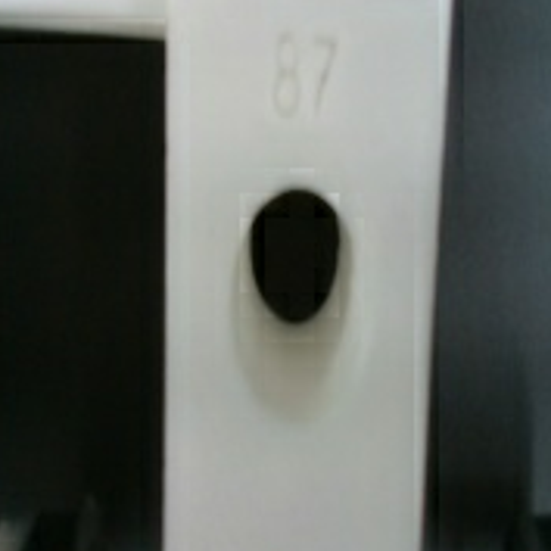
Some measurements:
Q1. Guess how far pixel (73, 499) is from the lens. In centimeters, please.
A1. 9.1 cm

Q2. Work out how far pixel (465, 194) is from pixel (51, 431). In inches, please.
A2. 3.0 in

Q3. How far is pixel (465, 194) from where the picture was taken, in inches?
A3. 3.3 in

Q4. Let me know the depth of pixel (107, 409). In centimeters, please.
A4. 9.0 cm

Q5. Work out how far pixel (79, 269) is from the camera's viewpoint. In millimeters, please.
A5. 88 mm

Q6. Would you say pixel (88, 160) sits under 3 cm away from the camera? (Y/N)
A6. N

